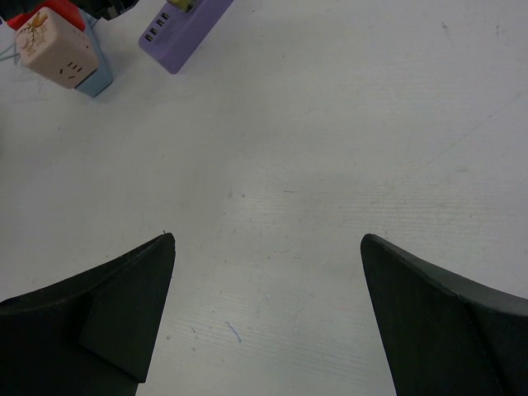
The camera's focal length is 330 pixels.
If x were measured rightward from the left edge, which of the purple power strip and the image centre would have the higher x, the centre or the object?
=> the centre
Packing a shelf left to right in the order shown in the photo, does the purple power strip go in before or after the plug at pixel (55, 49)?
=> after
In a per-half count of items, which half's total, left or right, does the plug add to?
=> left
